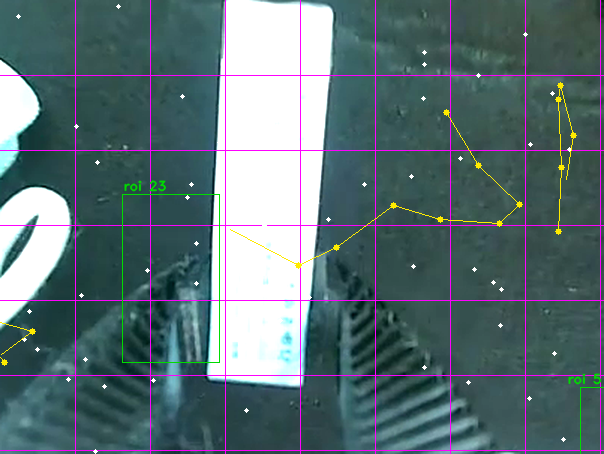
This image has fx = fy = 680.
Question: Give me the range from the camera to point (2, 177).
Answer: 22.9 centimetres

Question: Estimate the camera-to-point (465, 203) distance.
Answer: 23.8 centimetres

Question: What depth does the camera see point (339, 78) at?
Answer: 22.2 centimetres

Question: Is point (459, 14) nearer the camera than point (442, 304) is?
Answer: yes

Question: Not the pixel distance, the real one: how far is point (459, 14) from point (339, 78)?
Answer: 4.3 centimetres

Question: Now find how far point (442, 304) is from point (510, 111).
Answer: 7.3 centimetres

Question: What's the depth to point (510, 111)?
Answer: 22.7 centimetres

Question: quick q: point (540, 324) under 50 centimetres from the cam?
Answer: yes

